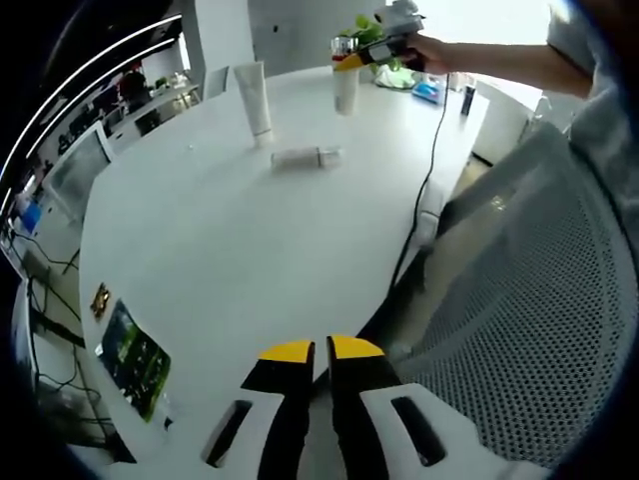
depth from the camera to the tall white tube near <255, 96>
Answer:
31.3 centimetres
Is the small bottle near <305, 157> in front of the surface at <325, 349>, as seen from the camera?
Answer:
no
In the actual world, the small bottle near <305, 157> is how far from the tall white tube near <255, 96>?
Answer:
16.1 centimetres
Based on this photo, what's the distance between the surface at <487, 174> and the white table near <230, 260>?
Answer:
37.6 centimetres
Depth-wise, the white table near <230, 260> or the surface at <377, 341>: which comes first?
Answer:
the surface at <377, 341>
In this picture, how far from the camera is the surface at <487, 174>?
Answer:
23.0 centimetres
